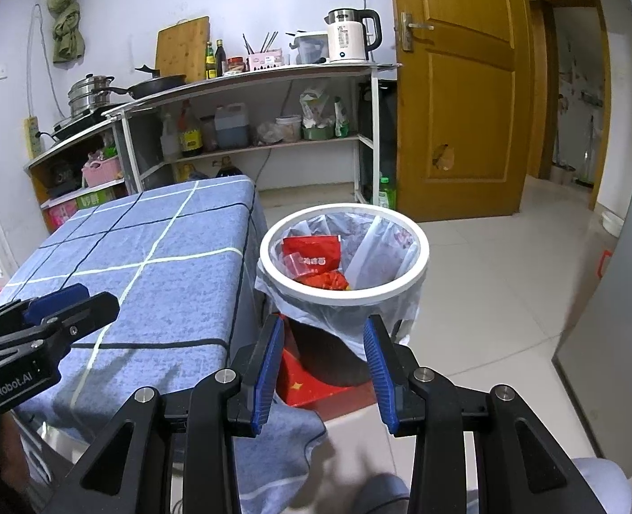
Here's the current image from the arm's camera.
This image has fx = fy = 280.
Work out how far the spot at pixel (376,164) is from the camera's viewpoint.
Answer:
Approx. 101.6 cm
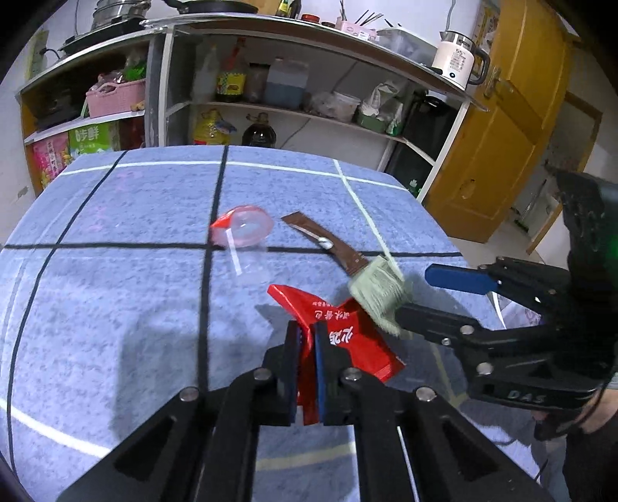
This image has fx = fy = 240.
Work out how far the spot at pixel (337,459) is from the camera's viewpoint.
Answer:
Approx. 9.6 cm
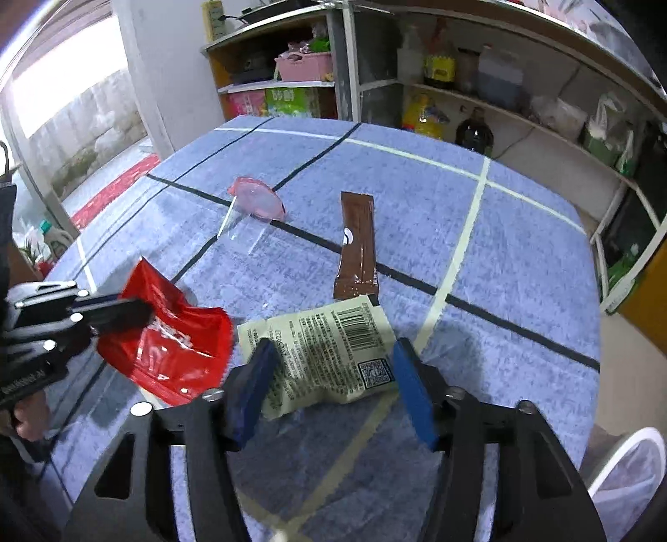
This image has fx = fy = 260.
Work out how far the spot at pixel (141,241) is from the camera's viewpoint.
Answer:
Approx. 20.5 cm
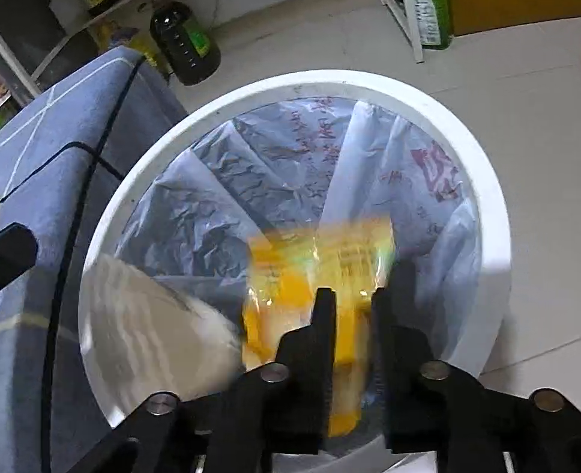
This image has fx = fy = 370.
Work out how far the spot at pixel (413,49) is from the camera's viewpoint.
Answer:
Approx. 78.7 cm
